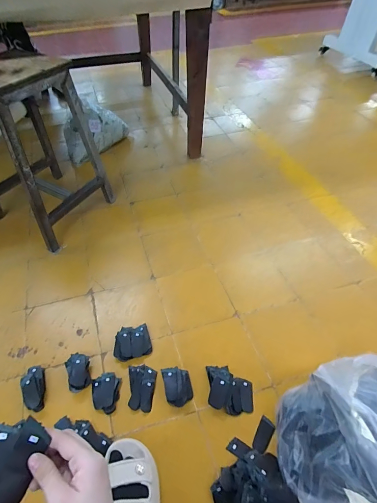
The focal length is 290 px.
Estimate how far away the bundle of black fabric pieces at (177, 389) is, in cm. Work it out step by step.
Edges: (174, 367), (182, 407)
Real size: about 10.1 cm
Size in pixels = sqrt((182 - 174)^2 + (407 - 367)^2) = 41 px
Depth = focal length * real size / size in pixels = 290 * 10.1 / 41 = 71.4 cm
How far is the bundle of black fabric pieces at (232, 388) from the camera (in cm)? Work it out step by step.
Edges: (227, 366), (227, 413)
Real size: about 11.6 cm
Size in pixels = 413 - 366 = 47 px
Depth = focal length * real size / size in pixels = 290 * 11.6 / 47 = 71.6 cm
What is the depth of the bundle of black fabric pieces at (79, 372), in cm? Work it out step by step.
Edges: (75, 353), (82, 390)
Real size: about 9.7 cm
Size in pixels = sqrt((82 - 75)^2 + (390 - 353)^2) = 38 px
Depth = focal length * real size / size in pixels = 290 * 9.7 / 38 = 74.0 cm
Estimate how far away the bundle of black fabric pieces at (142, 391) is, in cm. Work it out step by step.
Edges: (143, 364), (143, 412)
Real size: about 11.8 cm
Size in pixels = 412 - 364 = 48 px
Depth = focal length * real size / size in pixels = 290 * 11.8 / 48 = 71.3 cm
